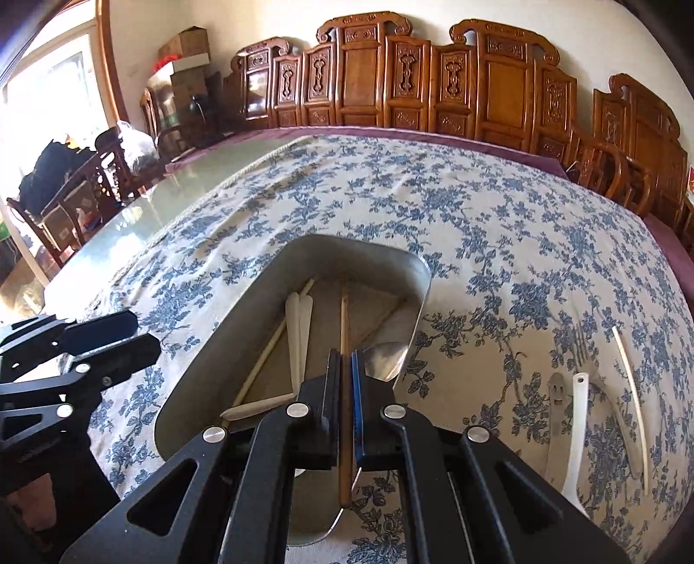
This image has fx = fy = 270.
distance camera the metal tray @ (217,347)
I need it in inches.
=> 6.5 in, roughly.
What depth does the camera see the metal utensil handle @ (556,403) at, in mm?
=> Around 150 mm.
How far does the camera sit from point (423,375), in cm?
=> Maybe 18.8 cm.
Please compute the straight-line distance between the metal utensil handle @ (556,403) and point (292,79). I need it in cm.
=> Looks like 172.1 cm.
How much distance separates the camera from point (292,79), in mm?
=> Its depth is about 1153 mm.
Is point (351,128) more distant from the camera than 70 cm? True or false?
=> True
